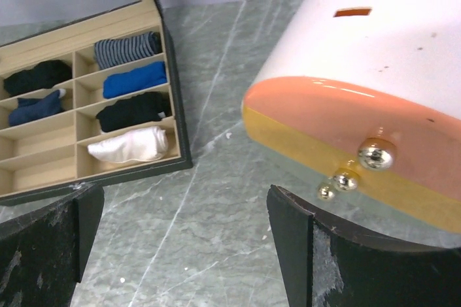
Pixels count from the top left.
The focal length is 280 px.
- The wooden box at [41, 166] won't move. To reach it, does the cloth at [143, 78] go up or down in the image?
- Down
- Tell me: right or left, which way does the wooden box at [41, 166] have to move to be centred across the width of the photo?
- Right
- Pick the cloth at [143, 78] as your reference: is the wooden box at [41, 166] to the left or to the right in the frame?
- Left
